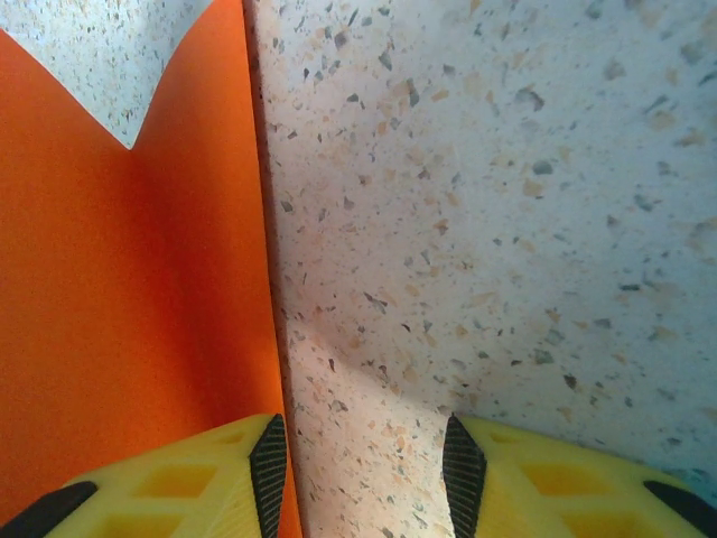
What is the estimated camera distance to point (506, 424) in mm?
83

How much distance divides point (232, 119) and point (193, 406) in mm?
89

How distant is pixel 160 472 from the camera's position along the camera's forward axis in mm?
69

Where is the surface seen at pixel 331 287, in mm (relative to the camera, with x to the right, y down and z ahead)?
(-7, 3, 108)

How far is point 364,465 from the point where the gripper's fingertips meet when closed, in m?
0.029

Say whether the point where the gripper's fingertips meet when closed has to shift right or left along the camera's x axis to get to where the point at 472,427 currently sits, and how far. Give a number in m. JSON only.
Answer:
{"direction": "right", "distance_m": 0.019}

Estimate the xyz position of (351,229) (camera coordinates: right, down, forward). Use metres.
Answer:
(-0.002, -0.010, 0.098)

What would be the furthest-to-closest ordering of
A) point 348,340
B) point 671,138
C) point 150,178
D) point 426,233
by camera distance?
point 150,178 → point 348,340 → point 426,233 → point 671,138

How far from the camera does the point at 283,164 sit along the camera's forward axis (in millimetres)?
108

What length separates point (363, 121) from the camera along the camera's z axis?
0.291 ft

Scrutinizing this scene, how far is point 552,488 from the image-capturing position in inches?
2.79

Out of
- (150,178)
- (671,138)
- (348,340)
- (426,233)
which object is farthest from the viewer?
(150,178)

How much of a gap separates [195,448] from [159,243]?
0.293 ft

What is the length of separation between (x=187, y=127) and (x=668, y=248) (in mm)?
118

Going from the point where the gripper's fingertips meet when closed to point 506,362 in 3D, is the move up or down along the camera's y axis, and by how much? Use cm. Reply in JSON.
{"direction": "up", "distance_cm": 1.8}

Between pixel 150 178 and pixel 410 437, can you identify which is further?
pixel 150 178

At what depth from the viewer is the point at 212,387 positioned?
14.2 centimetres

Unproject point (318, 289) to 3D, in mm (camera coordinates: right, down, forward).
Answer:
(-10, 4, 111)

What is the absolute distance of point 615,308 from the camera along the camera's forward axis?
2.58 inches

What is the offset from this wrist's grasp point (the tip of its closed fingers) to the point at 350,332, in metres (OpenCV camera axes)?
(-0.004, -0.020, 0.014)

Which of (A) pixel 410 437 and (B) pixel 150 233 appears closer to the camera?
(A) pixel 410 437

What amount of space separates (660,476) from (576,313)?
0.026 metres

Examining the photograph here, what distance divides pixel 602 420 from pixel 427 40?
2.76 inches

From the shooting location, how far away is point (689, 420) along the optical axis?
0.063m

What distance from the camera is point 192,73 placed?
118mm

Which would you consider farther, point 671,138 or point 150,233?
point 150,233

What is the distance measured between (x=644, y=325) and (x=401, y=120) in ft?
0.175
